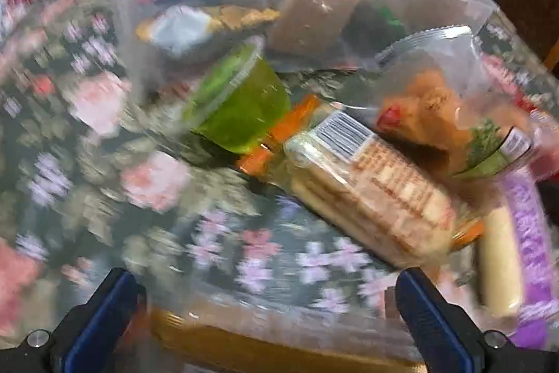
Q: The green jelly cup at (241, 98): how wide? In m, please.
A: 0.044
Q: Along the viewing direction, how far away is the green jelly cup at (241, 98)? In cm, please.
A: 13.0
